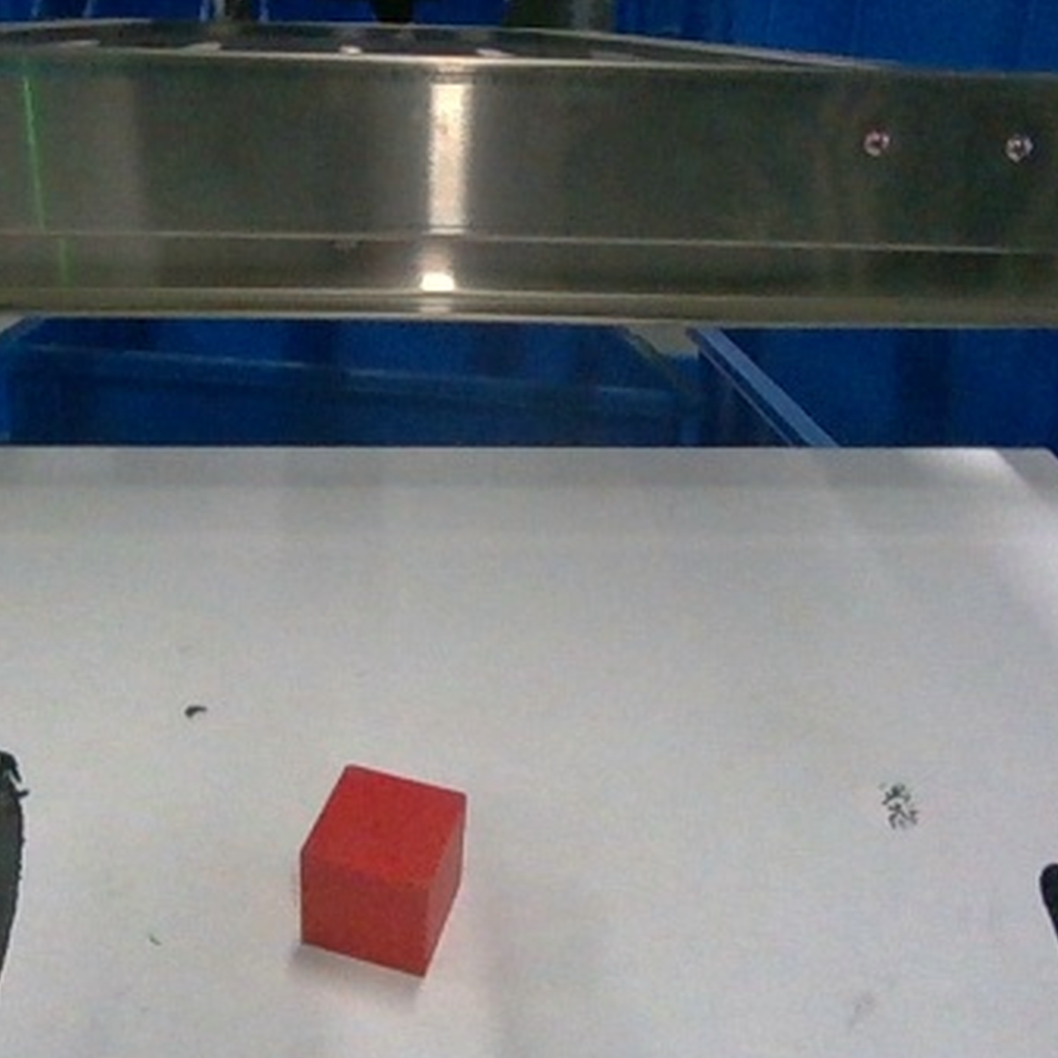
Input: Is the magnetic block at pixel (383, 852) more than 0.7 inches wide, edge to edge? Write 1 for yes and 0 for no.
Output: 1
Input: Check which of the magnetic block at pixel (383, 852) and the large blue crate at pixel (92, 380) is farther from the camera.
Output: My answer is the large blue crate.
